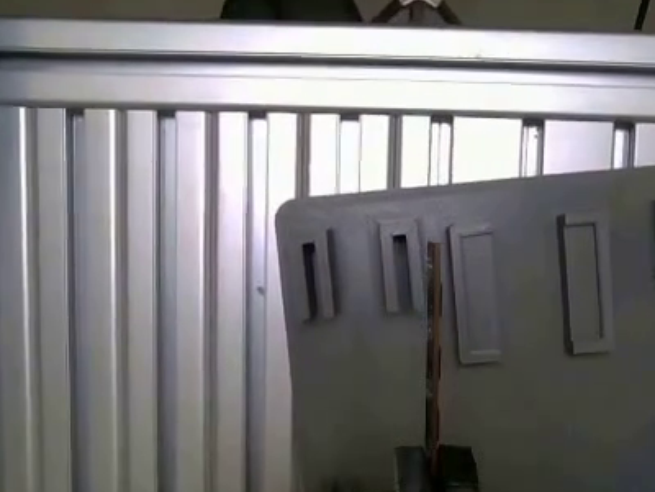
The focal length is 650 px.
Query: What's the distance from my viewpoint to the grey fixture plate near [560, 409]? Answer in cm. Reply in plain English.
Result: Approximately 26.8 cm.
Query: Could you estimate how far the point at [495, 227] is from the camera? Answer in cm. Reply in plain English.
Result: Roughly 26.8 cm.
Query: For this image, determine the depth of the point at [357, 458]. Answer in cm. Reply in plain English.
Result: About 27.6 cm.
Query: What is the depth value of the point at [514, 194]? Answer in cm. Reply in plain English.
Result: 26.8 cm or so.
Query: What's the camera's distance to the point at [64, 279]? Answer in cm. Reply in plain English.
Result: The depth is 29.5 cm.
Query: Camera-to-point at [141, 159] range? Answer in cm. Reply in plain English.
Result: It's 29.3 cm away.
